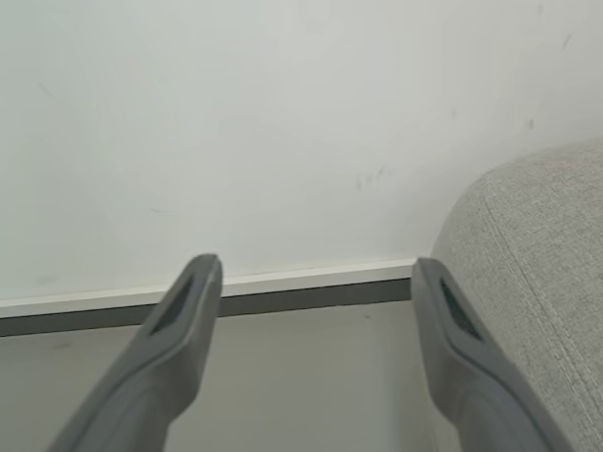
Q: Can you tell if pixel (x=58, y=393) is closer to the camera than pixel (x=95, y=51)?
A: No.
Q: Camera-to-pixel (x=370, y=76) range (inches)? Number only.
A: 21.6
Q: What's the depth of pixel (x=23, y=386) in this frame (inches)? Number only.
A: 27.3
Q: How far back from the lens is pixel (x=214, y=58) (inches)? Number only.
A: 21.5
